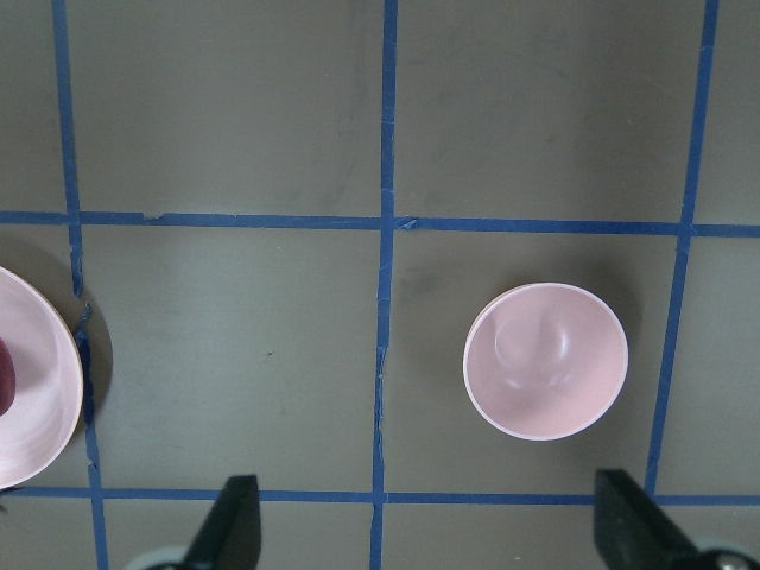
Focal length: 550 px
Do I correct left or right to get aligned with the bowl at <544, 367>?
right
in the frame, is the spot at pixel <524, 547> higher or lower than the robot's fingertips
lower
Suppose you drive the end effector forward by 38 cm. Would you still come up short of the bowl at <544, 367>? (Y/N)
N
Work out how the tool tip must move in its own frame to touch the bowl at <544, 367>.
11.9 cm right / 3.9 cm down / 29.2 cm forward
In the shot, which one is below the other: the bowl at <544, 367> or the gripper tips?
the gripper tips
